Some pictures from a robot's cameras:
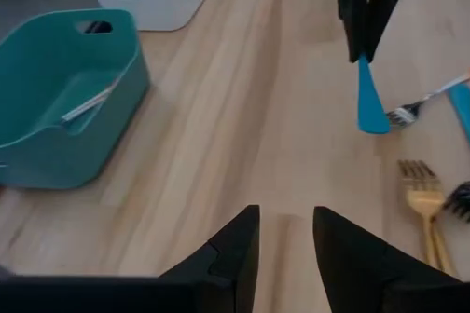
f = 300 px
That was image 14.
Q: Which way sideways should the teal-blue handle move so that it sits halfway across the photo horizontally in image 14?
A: Left
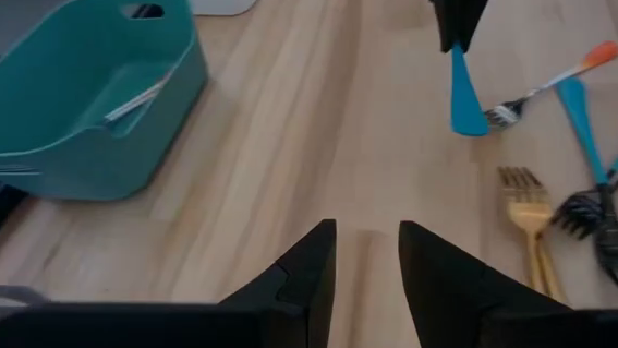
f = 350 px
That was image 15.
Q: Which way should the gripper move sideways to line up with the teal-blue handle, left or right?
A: Right
